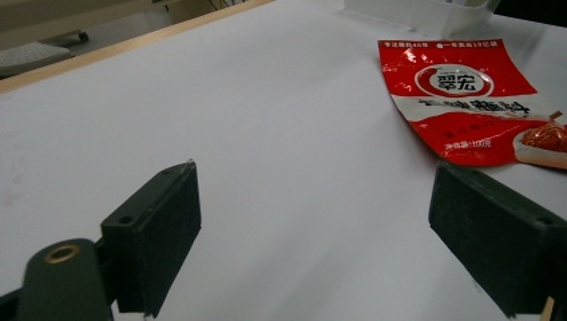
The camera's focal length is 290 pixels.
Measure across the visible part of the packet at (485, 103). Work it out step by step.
True size ≈ 15.6 cm
Edges: (395, 103), (546, 103)
Apparent size = 546 - 395 = 151 px
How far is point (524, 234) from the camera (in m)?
0.065
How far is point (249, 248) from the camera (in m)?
0.194
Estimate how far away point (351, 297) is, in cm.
17.1
